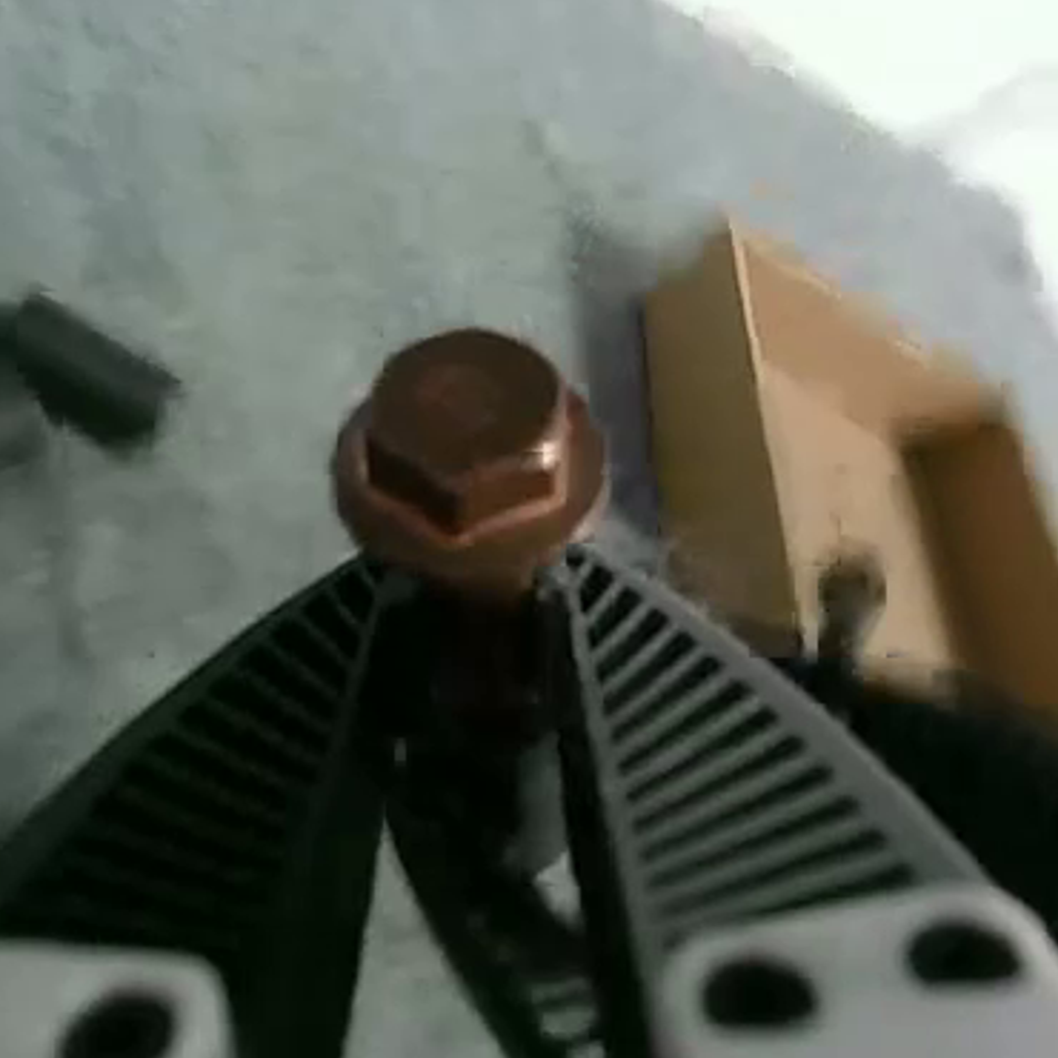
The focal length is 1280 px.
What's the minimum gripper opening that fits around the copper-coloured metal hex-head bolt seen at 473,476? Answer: around 2.1 centimetres
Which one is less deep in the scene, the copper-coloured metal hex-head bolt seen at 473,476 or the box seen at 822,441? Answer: the copper-coloured metal hex-head bolt
